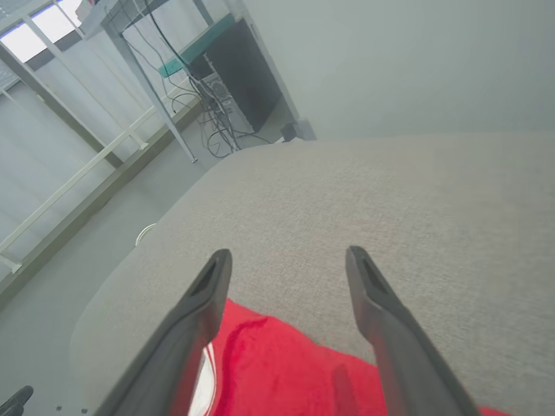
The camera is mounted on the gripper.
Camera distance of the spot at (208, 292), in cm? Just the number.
8.2

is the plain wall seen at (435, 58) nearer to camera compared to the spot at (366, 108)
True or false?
true

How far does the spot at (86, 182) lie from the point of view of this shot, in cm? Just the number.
176.5

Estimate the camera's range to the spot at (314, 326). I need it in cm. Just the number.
22.9

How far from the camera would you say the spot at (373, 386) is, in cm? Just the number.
17.3

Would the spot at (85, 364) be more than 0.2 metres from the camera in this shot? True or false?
true

